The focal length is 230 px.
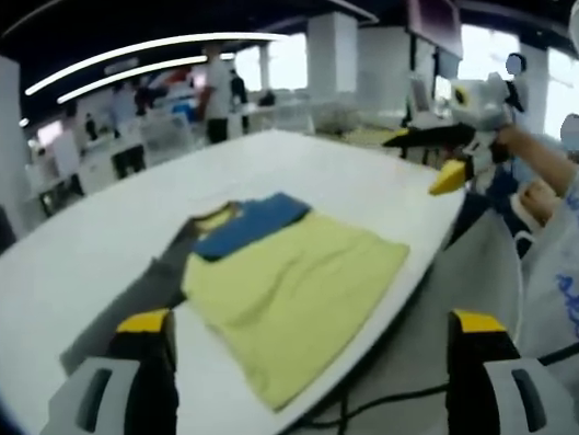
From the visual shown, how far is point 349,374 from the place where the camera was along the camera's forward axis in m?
0.247

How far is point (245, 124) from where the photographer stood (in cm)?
290.5

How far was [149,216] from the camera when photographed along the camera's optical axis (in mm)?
605

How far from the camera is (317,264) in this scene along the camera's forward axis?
41.0 centimetres

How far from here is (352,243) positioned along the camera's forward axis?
45.0 centimetres

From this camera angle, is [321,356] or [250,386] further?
[321,356]

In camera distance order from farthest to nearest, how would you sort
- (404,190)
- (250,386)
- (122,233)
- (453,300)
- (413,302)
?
(404,190) → (122,233) → (413,302) → (453,300) → (250,386)

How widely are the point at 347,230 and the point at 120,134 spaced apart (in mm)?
2441

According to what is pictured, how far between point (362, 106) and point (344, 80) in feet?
3.606

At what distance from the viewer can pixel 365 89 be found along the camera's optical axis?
456.7 cm

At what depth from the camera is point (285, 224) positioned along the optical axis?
1.695 feet

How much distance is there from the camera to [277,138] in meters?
1.220

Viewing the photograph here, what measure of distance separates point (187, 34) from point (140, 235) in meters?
5.304

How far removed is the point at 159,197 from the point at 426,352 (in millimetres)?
822

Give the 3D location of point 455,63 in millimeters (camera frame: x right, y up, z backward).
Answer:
(1346, 1303, -1238)

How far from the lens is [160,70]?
4.345 metres

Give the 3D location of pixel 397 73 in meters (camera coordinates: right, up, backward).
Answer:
(2.220, 3.058, -3.856)

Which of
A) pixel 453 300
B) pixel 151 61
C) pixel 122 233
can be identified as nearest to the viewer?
pixel 453 300

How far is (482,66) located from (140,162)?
530.3 cm

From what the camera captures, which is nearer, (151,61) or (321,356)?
(321,356)

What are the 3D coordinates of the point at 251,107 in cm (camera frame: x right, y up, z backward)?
(-53.7, 146.3, -286.5)

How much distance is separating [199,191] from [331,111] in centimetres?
331.2

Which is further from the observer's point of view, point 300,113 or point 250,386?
point 300,113
